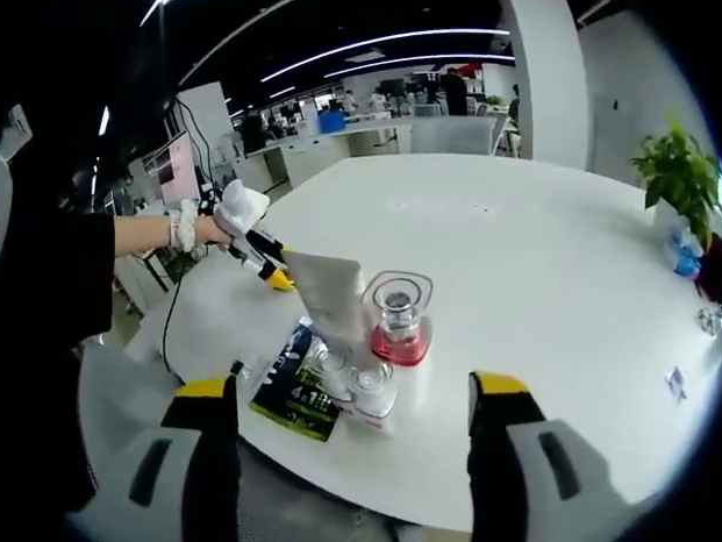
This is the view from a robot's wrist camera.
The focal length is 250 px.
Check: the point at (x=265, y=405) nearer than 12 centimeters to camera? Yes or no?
no
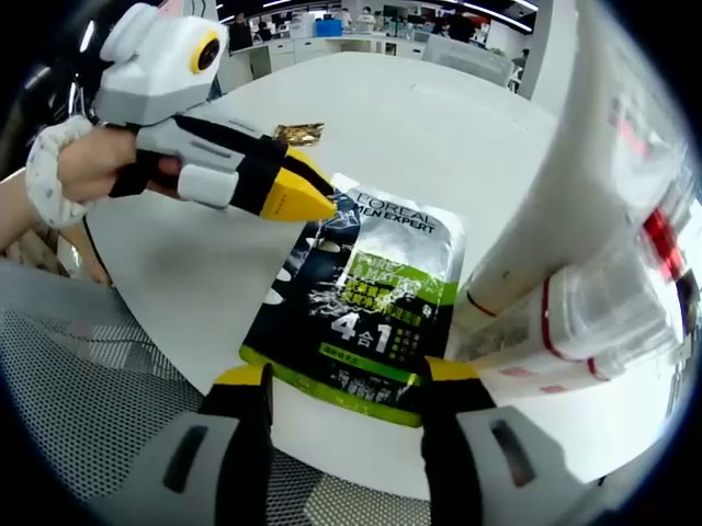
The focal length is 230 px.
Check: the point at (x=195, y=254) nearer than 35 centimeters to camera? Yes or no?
yes
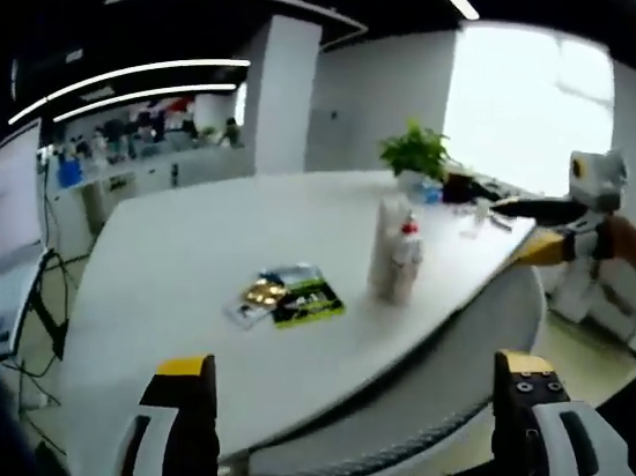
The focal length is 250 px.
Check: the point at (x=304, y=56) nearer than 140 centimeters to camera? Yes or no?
no
